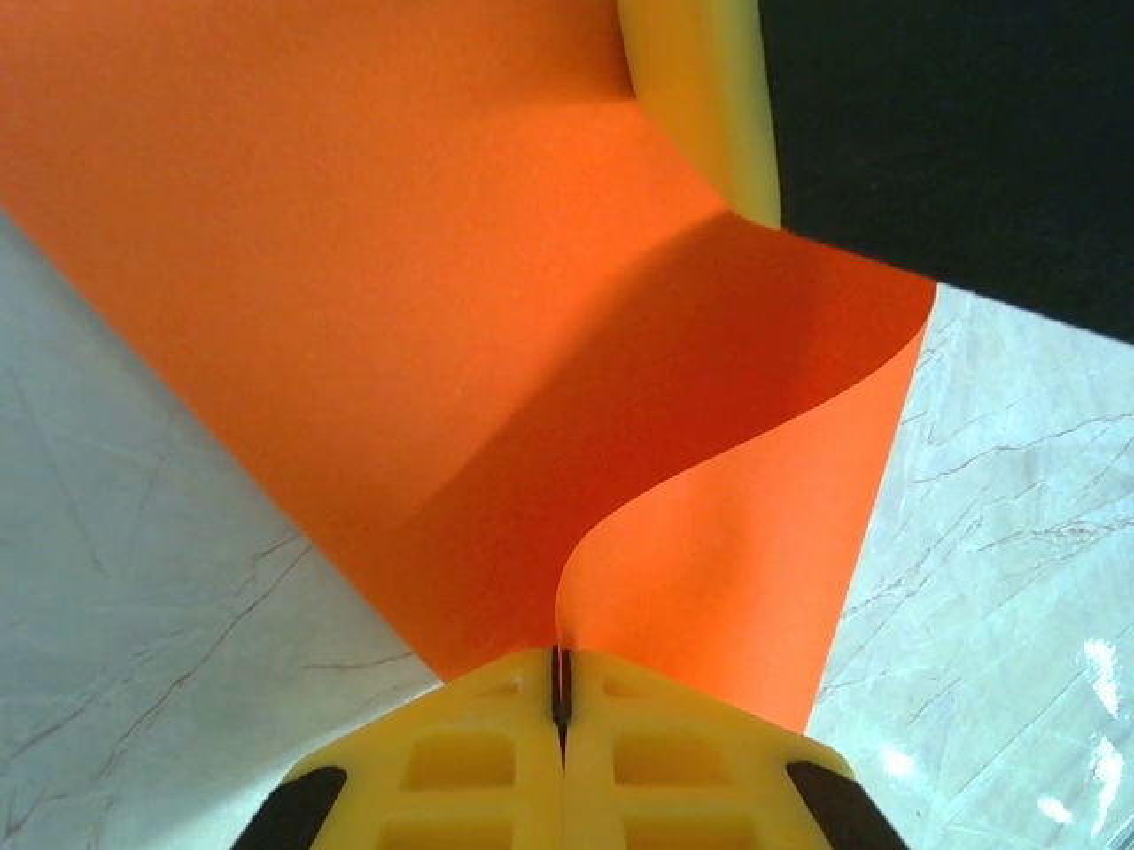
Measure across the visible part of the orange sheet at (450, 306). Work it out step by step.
Actual span ~ 6.8 cm
Edges: (278, 501), (631, 102)
Span in pixels = sqrt((631 - 278)**2 + (501 - 102)**2) = 533 px
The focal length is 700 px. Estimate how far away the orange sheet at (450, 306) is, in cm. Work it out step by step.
Depth = focal length * actual span / span in pixels = 700 * 6.8 / 533 = 8.9 cm
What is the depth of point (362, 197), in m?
0.079
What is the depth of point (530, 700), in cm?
7.5
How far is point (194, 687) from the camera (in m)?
0.083
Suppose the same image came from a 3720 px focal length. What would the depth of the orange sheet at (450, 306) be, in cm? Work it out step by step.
Depth = focal length * actual span / span in pixels = 3720 * 6.8 / 533 = 47.5 cm
